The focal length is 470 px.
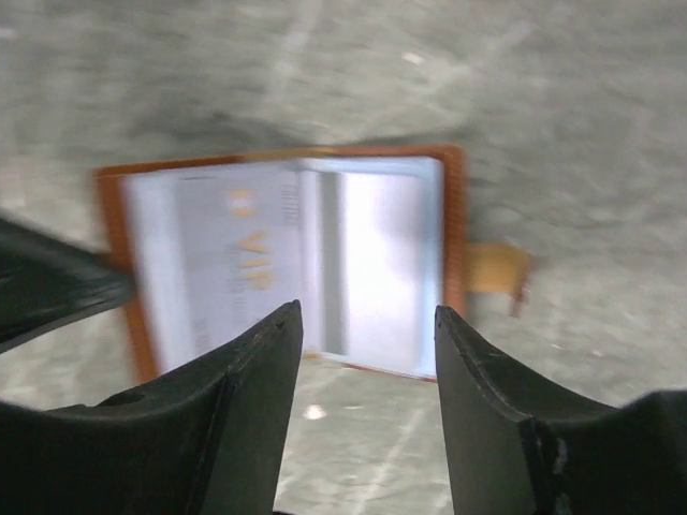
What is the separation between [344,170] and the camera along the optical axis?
0.206 meters

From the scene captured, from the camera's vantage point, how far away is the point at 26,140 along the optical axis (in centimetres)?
25.3

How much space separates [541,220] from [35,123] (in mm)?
252

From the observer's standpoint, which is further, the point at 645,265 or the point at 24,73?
the point at 24,73

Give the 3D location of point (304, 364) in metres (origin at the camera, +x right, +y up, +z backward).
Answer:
(-0.020, -0.056, -0.245)

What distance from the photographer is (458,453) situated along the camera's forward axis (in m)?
0.096

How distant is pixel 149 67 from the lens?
0.223 m

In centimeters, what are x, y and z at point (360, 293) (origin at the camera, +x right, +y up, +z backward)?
(0.8, -1.7, -22.0)

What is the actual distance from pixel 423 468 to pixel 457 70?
0.197 meters

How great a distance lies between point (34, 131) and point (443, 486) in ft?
0.924

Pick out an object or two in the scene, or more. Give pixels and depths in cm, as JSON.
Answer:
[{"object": "open card holder", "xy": [393, 247], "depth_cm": 20.8}, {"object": "blurred pale credit card", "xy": [221, 258], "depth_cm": 20.2}, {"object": "grey table", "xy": [618, 118], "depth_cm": 17.4}]

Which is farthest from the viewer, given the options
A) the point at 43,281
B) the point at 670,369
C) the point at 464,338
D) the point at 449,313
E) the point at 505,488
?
the point at 670,369

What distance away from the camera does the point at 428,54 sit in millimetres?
187

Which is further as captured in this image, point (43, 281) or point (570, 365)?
point (570, 365)

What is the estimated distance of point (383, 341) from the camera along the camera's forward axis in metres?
0.225

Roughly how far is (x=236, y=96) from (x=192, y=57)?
2.6 cm

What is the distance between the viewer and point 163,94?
0.225 metres

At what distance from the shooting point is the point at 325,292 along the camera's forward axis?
0.226 meters
